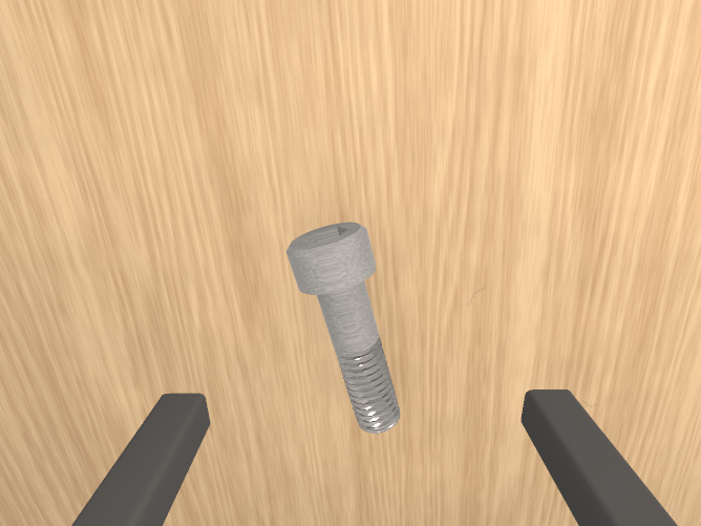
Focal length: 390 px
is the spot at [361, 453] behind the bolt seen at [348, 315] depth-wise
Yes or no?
Yes
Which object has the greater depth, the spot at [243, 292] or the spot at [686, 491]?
The spot at [686, 491]
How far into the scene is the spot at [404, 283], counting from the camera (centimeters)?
16.9cm
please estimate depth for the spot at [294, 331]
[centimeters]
17.6cm
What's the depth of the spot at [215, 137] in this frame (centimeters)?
14.8cm
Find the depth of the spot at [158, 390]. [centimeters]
18.5cm
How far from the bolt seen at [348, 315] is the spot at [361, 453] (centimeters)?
9.6cm
